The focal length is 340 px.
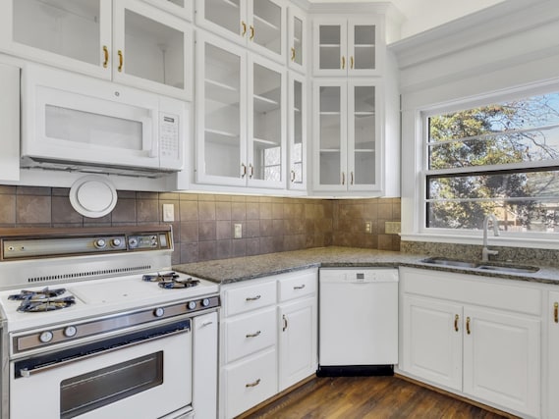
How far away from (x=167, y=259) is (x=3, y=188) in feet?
2.93

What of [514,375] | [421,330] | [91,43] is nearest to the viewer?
[91,43]

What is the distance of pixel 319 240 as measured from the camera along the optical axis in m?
3.32

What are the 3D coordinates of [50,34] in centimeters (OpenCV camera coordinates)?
(-104, -79, 154)

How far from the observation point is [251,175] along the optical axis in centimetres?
232

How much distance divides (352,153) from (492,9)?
4.30ft

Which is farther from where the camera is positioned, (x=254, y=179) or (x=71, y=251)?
(x=254, y=179)

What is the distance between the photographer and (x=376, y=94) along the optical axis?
276cm

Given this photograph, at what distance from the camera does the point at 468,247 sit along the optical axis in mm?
2589

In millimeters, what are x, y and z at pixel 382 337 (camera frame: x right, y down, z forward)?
(726, 900, 2424)

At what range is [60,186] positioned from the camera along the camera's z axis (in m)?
1.75

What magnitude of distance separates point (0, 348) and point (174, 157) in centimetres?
107

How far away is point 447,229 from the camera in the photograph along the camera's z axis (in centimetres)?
278

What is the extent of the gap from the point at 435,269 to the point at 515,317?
481mm

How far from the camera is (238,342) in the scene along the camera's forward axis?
189cm

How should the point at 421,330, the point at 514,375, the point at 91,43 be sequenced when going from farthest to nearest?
the point at 421,330, the point at 514,375, the point at 91,43

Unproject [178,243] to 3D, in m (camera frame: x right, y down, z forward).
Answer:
(-0.67, 0.23, 2.24)

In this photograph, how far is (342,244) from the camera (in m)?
3.33

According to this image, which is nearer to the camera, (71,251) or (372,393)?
(71,251)

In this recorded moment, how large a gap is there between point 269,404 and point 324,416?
1.13 feet

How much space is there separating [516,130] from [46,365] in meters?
3.04

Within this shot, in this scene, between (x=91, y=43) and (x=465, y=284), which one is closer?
(x=91, y=43)

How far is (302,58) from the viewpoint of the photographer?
269 centimetres
